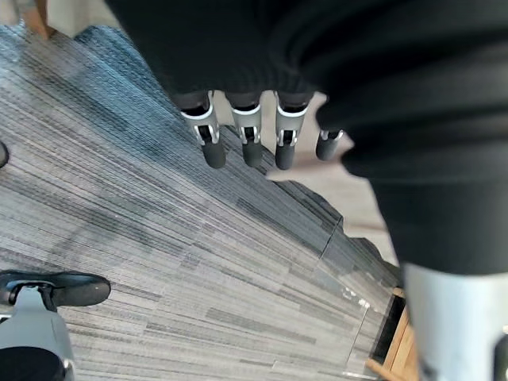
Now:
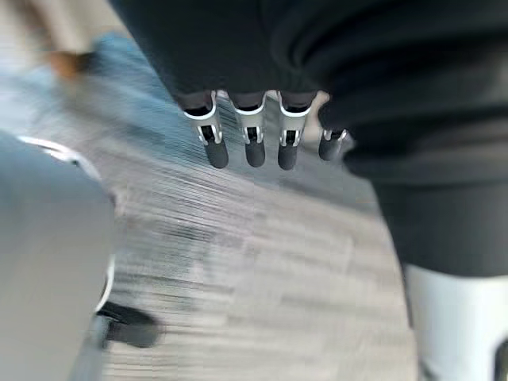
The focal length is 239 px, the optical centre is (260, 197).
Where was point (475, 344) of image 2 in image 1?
on the gripper
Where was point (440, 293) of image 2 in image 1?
on the gripper
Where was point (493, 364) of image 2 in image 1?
on the gripper
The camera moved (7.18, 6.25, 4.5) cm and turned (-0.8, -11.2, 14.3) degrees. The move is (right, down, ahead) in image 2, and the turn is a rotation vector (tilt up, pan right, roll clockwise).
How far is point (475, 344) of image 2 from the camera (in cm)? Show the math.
In image 1: it moves with the camera, so can't triangulate
Depth by eye ~ 6.2 cm
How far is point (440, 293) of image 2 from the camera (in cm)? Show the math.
In image 1: it moves with the camera, so can't triangulate
Depth by eye ~ 6.3 cm
